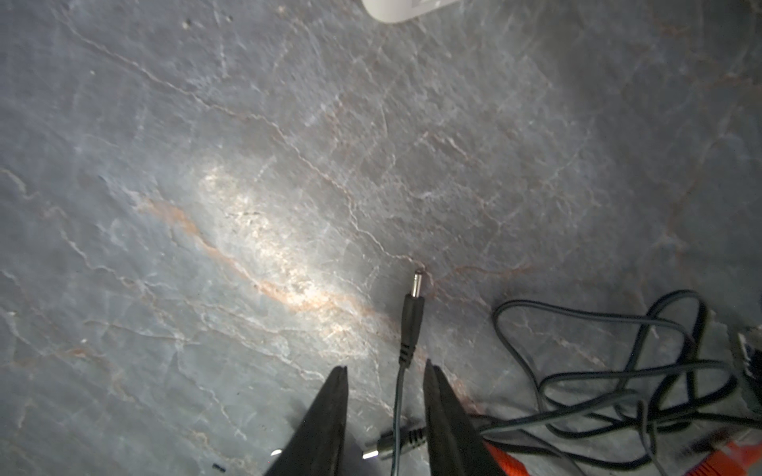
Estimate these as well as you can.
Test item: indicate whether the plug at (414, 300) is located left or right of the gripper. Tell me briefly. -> Right, I think.
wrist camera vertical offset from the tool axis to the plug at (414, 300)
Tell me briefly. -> Estimate: 0.6 inches up.
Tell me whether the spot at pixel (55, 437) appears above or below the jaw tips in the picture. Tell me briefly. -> The spot at pixel (55, 437) appears below the jaw tips in the picture.
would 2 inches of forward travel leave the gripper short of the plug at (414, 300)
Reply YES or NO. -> NO
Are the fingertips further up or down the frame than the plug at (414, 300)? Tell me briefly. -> The fingertips are further down in the frame.
